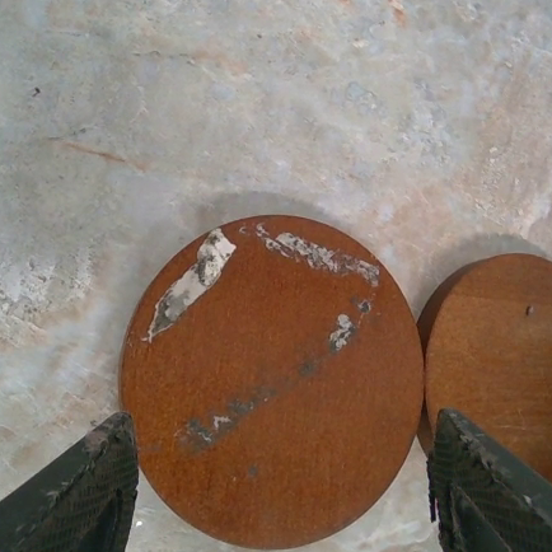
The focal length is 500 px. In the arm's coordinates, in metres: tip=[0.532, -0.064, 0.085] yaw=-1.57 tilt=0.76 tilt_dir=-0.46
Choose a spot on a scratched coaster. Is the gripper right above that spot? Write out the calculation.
Scratched coaster: at (272, 386)
Spot straight below the gripper: (201, 409)
Error right in the picture ≈ 0.023 m
Error up in the picture ≈ 0.007 m
Picture right, in the arm's axes = (cos(yaw), sin(yaw)) = (cos(-1.57), sin(-1.57)) = (0.001, -1.000)
Picture up, in the arm's axes = (-sin(yaw), cos(yaw)) = (1.000, 0.001)
Move = error right × picture right + error up × picture up = 0.023 × (0.001, -1.000) + 0.007 × (1.000, 0.001) = (0.007, -0.023) m
Target = tip + move = (0.532, -0.064) + (0.007, -0.023) = (0.539, -0.087) m
Length of the move = √(0.007² + (-0.023)²) = 0.024 m
Lined up (within 0.02 m)? 0.024 ≥ 0.02, so no
